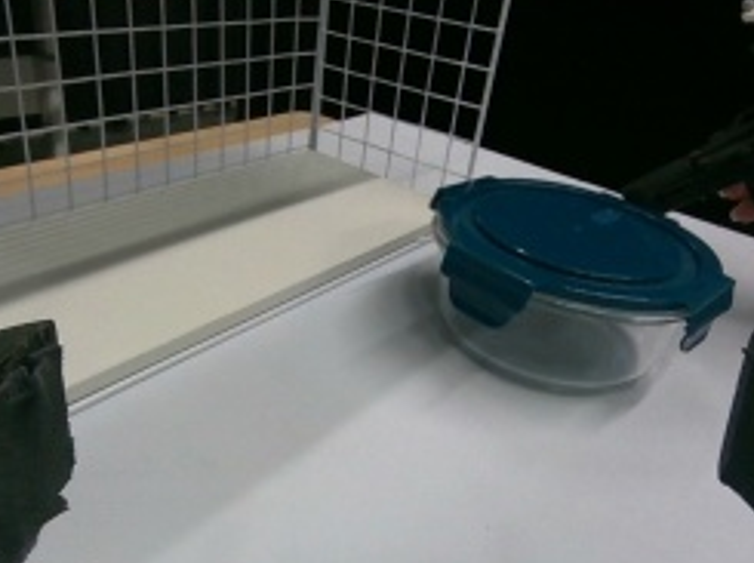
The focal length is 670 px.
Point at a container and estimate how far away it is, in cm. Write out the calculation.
Location: (589, 287)
Edge pixels: (441, 284), (730, 284)
Size in the image = 730 − 441 = 289 px
True size ≈ 14.0 cm
Depth = focal length × true size ÷ size in the image = 670 × 14.0 ÷ 289 = 32.5 cm
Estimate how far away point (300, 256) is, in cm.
41.0
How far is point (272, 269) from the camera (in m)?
0.393
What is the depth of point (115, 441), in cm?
27.9
